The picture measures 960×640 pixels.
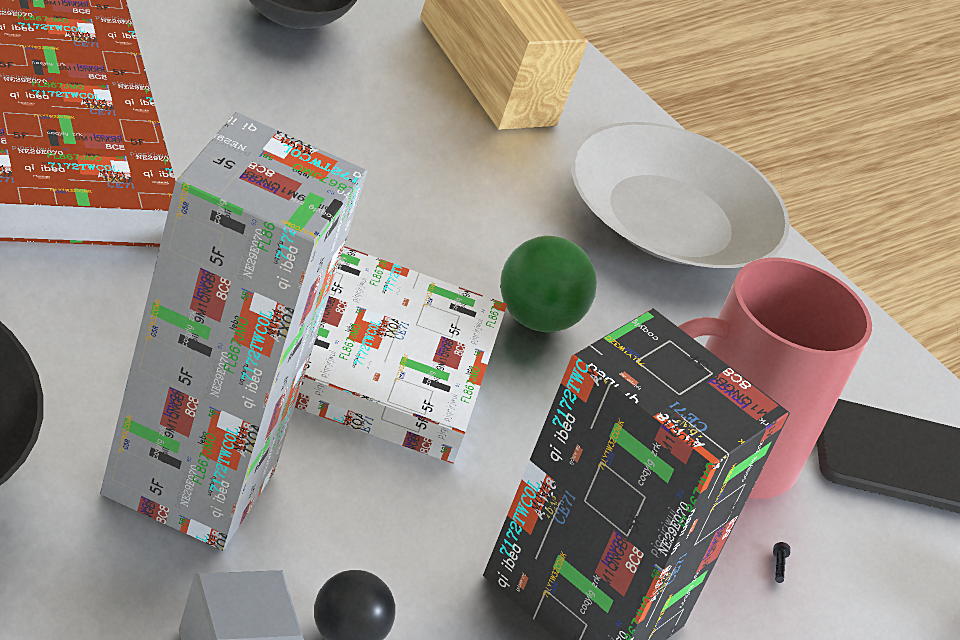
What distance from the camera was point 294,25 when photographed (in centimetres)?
149.6

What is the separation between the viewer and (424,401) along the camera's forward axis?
1.229m

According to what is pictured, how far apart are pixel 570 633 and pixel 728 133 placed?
1.879 meters

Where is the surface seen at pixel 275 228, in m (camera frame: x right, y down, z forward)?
(-0.092, -0.041, 1.014)

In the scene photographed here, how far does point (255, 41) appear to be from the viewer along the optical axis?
1.489 meters

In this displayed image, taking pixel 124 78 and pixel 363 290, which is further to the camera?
pixel 124 78

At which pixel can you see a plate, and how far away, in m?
(679, 195), 1.483 m

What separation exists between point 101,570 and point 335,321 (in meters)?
0.222

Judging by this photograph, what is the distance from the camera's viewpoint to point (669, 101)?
2979 millimetres

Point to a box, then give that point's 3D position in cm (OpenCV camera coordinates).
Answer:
(633, 485), at (7.3, 7.9, 108.2)

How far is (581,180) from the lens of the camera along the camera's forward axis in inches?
56.56

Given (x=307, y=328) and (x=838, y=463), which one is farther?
(x=838, y=463)

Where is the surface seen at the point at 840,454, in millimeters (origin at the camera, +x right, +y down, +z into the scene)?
(210, 78, 1319)

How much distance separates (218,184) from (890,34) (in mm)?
2396

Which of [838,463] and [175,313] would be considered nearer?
[175,313]

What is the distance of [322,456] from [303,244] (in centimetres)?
22.3

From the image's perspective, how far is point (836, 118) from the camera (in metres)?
3.064

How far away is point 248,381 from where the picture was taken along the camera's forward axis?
42.10 inches

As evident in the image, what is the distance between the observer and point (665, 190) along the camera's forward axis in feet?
4.865
